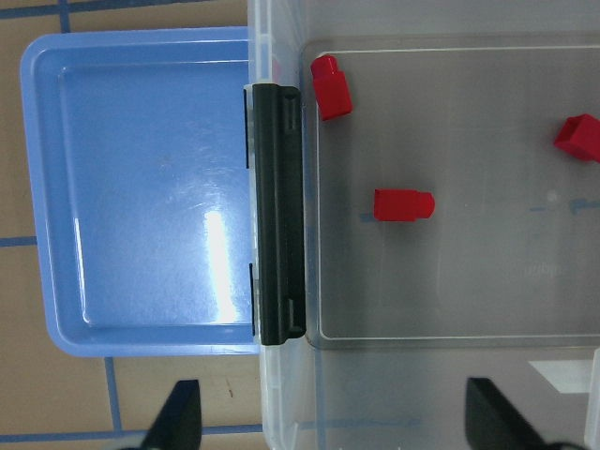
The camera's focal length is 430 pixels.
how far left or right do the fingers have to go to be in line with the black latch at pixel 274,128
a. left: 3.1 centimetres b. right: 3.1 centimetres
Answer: a
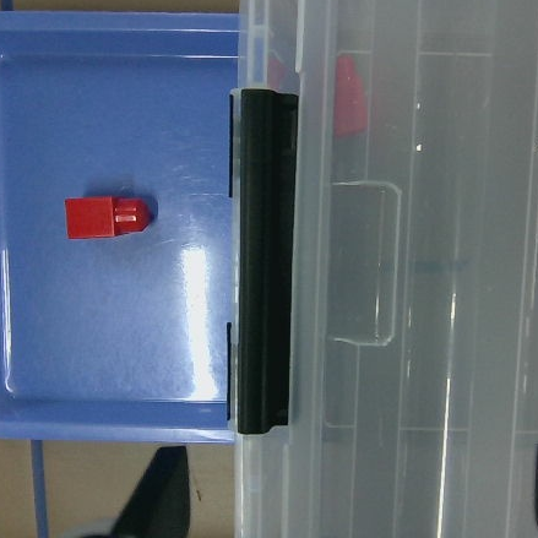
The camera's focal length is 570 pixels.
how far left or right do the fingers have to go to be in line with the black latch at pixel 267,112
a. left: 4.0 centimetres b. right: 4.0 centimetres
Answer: a
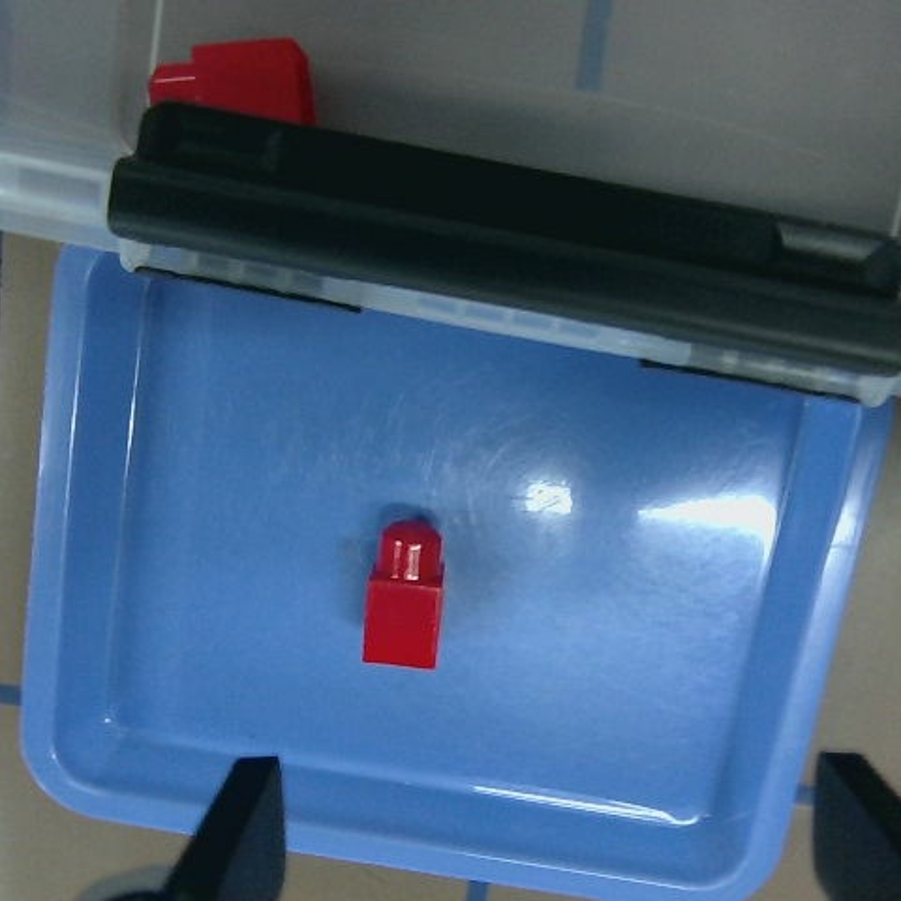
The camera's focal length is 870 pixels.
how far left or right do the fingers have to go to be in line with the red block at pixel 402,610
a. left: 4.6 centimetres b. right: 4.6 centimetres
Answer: a
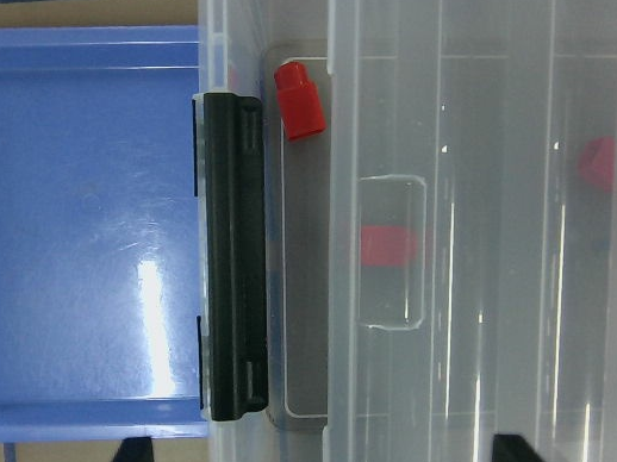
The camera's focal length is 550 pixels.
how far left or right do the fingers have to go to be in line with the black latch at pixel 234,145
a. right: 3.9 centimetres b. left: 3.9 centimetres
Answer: b
